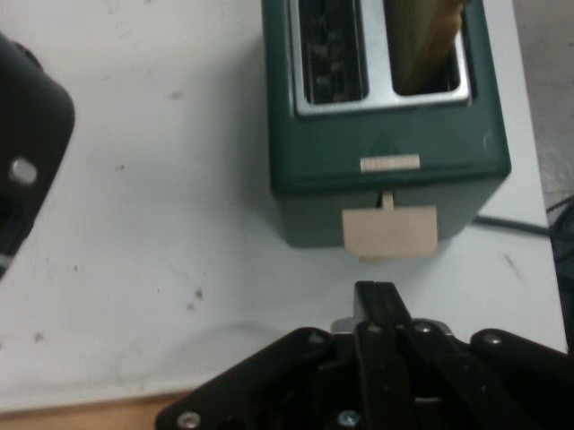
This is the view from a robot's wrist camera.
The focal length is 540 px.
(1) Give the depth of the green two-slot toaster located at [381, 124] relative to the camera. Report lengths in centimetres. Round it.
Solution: 30
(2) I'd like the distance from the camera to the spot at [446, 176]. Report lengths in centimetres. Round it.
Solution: 29
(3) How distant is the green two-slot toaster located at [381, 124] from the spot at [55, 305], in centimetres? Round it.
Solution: 32
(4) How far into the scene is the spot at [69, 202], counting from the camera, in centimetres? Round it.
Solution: 48
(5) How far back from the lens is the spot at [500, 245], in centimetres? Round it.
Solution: 44
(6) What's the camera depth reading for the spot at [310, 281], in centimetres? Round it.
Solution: 44
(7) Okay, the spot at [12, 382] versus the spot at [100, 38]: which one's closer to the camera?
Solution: spot at [12, 382]
